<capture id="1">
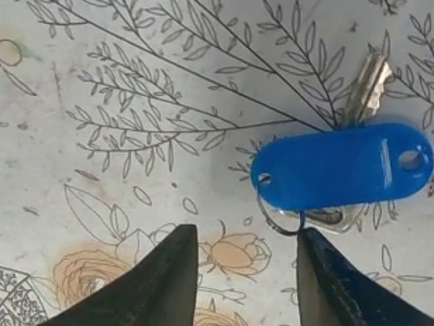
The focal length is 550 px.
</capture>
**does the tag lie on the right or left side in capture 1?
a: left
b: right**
b

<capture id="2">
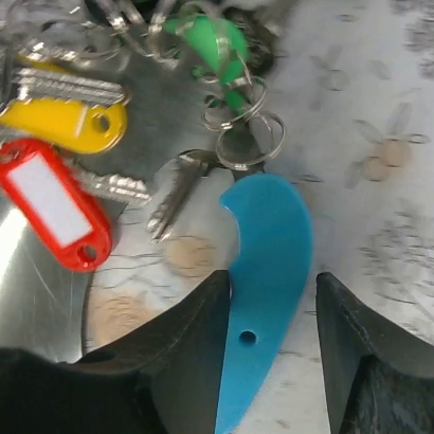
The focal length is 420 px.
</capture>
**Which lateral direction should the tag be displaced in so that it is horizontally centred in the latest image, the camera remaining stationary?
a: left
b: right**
b

